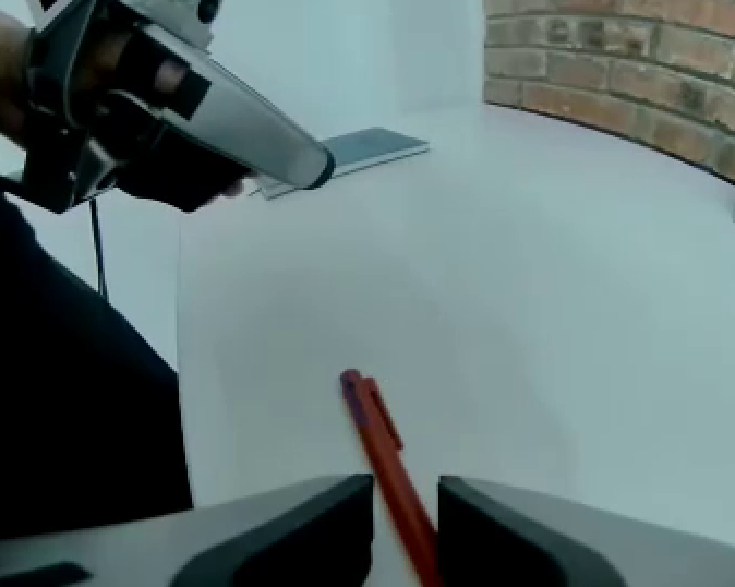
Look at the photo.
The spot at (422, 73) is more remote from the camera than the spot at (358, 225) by 30.9 cm.
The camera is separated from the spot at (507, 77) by 56.0 cm.
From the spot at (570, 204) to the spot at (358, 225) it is 19.1 cm.
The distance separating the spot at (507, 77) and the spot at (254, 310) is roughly 65.7 cm.
